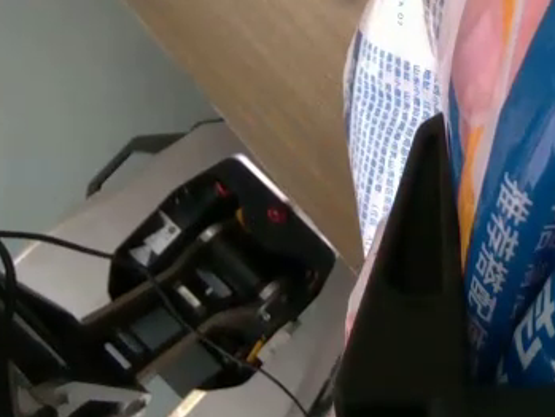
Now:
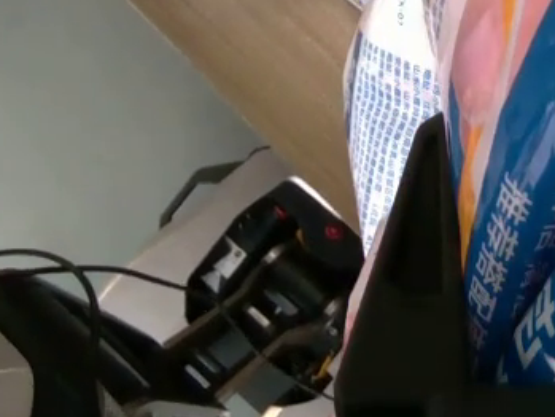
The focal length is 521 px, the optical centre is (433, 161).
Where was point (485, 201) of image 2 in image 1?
on the gripper
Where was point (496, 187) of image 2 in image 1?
on the gripper
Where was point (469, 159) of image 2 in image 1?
on the gripper
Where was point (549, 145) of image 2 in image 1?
on the gripper
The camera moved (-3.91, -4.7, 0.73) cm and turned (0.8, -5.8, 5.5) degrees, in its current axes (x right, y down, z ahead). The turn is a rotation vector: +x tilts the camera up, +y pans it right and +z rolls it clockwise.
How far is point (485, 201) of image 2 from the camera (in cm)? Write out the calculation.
Match in image 1: it moves with the camera, so can't triangulate
Depth ≈ 7.6 cm
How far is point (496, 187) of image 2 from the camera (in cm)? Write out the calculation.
Match in image 1: it moves with the camera, so can't triangulate
Depth ≈ 7.3 cm
